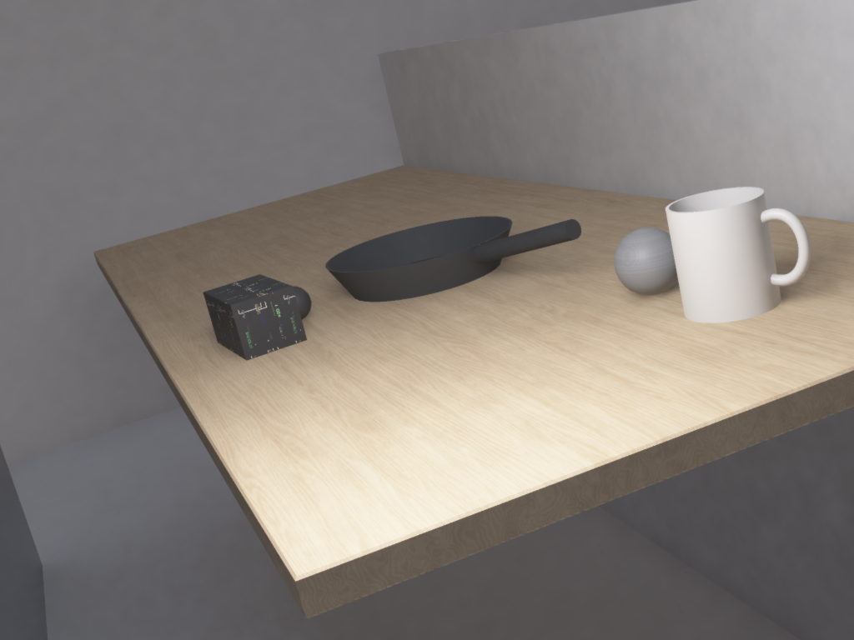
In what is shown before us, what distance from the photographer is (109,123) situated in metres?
3.259

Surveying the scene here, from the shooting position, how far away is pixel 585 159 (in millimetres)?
1780

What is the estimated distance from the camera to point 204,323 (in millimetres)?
1488

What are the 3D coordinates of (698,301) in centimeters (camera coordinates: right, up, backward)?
(23.8, 1.6, -100.9)

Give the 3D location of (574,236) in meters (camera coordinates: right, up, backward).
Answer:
(0.154, 0.088, -1.202)

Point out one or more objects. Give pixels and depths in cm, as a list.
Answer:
- box (255, 316): 125.2 cm
- ball (645, 262): 109.8 cm

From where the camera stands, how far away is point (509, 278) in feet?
4.390

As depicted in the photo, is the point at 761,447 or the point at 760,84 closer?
the point at 760,84

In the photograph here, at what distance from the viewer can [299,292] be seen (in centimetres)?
136.2

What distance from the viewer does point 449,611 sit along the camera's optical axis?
6.274 feet

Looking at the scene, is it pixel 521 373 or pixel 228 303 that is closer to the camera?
pixel 521 373

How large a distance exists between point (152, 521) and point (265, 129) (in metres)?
1.313

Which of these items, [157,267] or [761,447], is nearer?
[761,447]

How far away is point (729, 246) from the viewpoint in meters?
0.980

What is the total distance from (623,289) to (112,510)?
6.219 feet

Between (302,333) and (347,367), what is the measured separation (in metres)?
0.156

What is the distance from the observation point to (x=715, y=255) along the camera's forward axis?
985 millimetres

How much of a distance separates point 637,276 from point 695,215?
13.4cm
